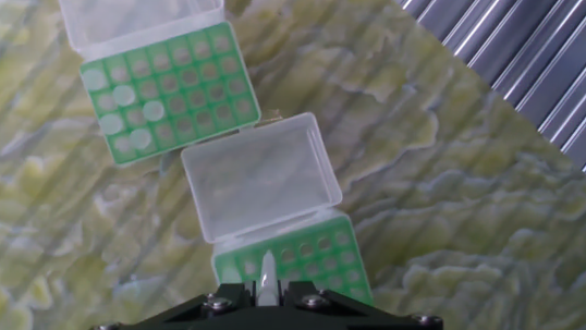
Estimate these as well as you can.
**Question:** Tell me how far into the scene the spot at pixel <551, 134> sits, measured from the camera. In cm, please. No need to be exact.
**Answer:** around 60 centimeters

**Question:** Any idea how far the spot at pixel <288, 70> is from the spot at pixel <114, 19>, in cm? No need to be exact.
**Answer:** around 19 centimeters

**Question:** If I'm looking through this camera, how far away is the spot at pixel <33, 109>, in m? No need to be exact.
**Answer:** around 0.50 meters

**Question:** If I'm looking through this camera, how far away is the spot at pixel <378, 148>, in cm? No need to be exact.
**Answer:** around 56 centimeters

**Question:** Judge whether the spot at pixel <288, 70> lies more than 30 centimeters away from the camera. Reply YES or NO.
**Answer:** YES

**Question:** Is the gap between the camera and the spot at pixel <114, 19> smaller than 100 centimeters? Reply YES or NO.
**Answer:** YES

